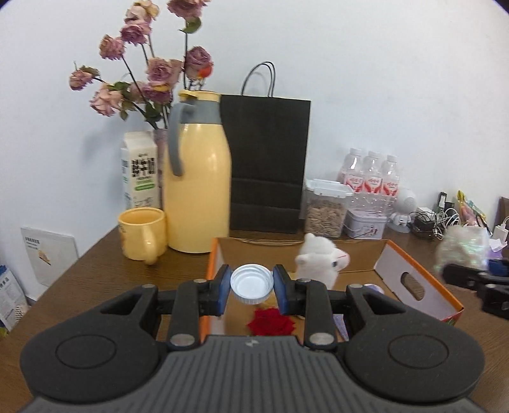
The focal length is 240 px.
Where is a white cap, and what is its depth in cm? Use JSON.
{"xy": [251, 283], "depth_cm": 13.3}
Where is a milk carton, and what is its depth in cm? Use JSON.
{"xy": [138, 146], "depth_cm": 47.1}
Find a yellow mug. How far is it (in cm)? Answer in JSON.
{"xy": [142, 227], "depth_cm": 38.4}
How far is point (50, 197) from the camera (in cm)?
68.7
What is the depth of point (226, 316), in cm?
30.2
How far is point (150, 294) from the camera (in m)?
0.09
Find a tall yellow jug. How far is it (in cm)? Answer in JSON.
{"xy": [197, 169], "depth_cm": 40.7}
